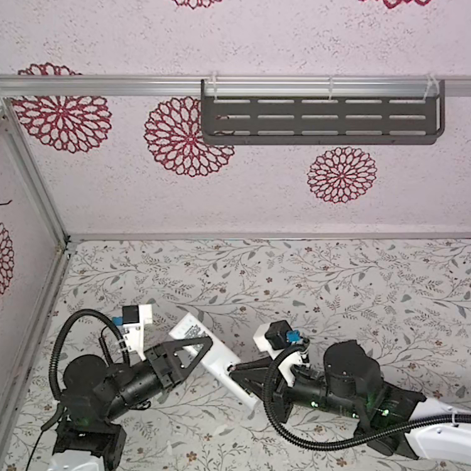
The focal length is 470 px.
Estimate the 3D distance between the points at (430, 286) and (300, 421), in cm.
47.9
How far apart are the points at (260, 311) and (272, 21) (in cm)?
59.6
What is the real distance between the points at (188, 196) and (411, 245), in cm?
59.0
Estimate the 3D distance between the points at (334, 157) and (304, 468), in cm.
69.2
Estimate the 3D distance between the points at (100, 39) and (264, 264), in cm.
60.0
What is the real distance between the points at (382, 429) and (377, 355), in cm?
42.8
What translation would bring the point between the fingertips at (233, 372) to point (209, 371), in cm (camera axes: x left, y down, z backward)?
3.9, 0.0, -0.7
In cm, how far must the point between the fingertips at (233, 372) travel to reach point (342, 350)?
20.1
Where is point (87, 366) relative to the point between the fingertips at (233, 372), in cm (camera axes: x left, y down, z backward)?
18.7, -3.0, 11.4
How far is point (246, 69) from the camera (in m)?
0.934
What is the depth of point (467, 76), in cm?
95.0
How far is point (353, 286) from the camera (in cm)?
113.6
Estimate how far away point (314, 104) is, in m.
0.991
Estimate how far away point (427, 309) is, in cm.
109.1
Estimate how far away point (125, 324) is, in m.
0.721
